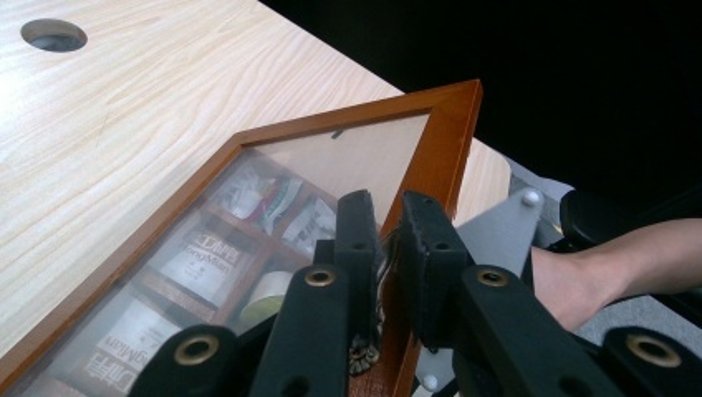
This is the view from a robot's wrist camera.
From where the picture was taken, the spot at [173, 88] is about 36.7 centimetres away.
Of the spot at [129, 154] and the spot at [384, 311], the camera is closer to the spot at [384, 311].
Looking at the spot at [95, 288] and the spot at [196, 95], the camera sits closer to the spot at [95, 288].
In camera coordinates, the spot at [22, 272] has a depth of 23.3 centimetres.
